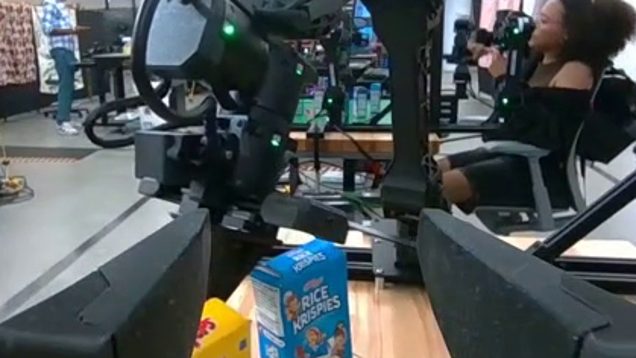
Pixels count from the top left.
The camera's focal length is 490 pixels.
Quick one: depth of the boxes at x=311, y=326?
Roughly 0.412m.
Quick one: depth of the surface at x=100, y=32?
Roughly 5.138m.
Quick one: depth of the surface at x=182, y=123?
Roughly 0.332m.
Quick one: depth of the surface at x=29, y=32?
Roughly 4.713m.
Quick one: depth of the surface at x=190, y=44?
Roughly 0.289m.
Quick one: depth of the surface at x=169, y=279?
Roughly 0.074m.
